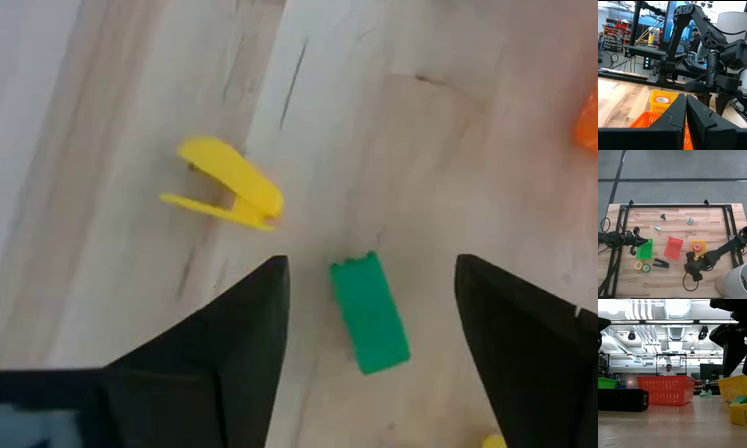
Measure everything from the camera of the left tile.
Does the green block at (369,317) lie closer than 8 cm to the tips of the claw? yep
